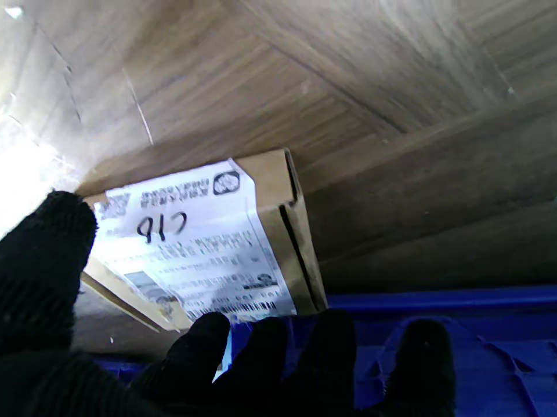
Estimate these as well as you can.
Q1. From where this photo was taken, how far away is point [7, 76]? Answer in a sentence.
A1. Measured from the camera, point [7, 76] is 9.6 centimeters away.

Q2. Find the depth of point [226, 138]. Answer in a sentence.
A2. Relative to the camera, point [226, 138] sits at a depth of 12.3 centimeters.

Q3. what's the gap in depth from point [298, 25] to point [459, 278]
Answer in a sentence.
A3. The distance from the camera to point [459, 278] exceeds that to point [298, 25] by 13.8 centimeters.

Q4. Depth reading at point [188, 85]? Answer in a sentence.
A4. The distance between the camera and point [188, 85] comes out to 10.6 centimeters.

Q5. Say which is nearer to the lens: point [474, 156] or point [212, 110]. Answer in a sentence.
A5. Of point [212, 110] and point [474, 156], the one nearer the lens is point [212, 110].

